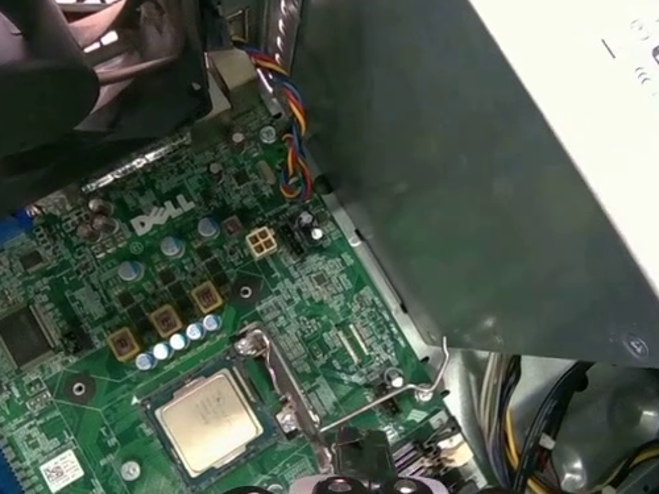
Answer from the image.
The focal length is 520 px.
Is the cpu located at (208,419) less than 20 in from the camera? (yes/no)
Yes
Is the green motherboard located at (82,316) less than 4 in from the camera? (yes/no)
No
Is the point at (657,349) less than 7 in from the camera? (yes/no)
Yes
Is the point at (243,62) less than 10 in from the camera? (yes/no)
Yes
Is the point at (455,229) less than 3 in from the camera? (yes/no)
No
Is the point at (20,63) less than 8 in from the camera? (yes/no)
Yes
